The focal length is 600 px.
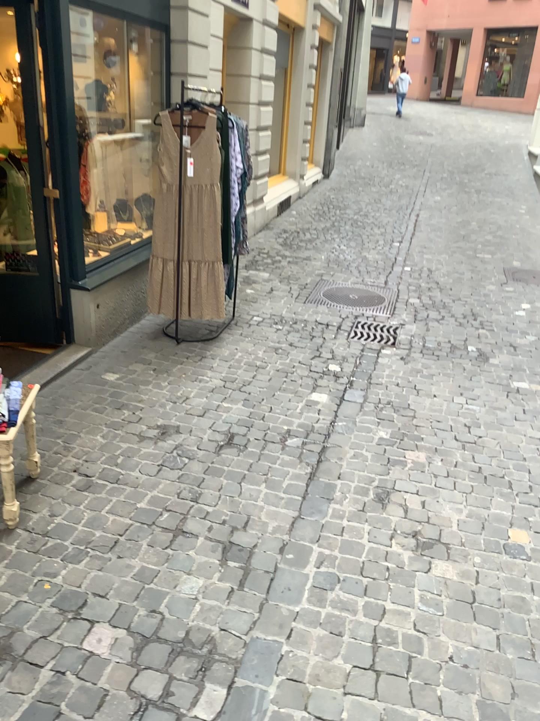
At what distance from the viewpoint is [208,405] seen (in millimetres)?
3471

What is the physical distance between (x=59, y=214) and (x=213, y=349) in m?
1.34

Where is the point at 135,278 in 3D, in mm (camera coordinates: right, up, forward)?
(-971, 534, 4324)

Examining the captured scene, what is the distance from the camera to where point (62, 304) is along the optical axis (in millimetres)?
3943

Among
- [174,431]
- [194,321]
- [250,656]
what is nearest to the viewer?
[250,656]

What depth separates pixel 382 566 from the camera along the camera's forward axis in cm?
232

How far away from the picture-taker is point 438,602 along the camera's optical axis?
2168mm

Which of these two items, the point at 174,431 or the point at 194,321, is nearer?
the point at 174,431

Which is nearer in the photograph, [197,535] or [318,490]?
[197,535]

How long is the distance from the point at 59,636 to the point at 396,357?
9.85 feet

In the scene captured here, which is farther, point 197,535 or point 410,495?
point 410,495

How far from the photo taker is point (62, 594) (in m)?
2.09

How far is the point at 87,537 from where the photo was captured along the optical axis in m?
2.36

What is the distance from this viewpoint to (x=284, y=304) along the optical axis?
4.94 meters

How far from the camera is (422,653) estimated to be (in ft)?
6.45

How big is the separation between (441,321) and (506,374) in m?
0.77

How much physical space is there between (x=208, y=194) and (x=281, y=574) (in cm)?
266

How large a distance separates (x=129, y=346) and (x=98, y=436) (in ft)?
4.13

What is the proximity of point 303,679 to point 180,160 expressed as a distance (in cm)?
316

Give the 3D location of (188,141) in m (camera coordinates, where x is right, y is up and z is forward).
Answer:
(-0.53, 1.38, 3.89)

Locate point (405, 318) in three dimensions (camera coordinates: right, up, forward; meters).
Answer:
(1.11, 0.28, 4.86)

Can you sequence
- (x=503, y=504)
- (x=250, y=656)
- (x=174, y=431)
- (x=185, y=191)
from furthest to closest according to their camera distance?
1. (x=185, y=191)
2. (x=174, y=431)
3. (x=503, y=504)
4. (x=250, y=656)

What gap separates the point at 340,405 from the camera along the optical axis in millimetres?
3615
